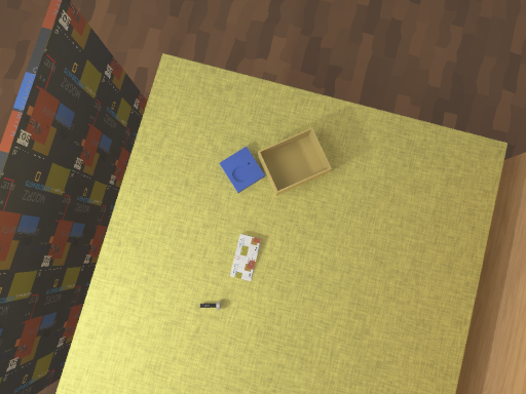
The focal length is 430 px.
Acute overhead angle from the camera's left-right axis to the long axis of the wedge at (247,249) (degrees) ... 76°
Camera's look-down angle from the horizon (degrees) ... 83°
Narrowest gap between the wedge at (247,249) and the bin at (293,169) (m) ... 0.097 m
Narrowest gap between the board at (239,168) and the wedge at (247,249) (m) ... 0.087 m
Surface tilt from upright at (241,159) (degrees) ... 90°
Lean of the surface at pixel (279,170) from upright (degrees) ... 90°
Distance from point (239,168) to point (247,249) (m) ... 0.172 m
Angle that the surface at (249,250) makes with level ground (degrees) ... 8°
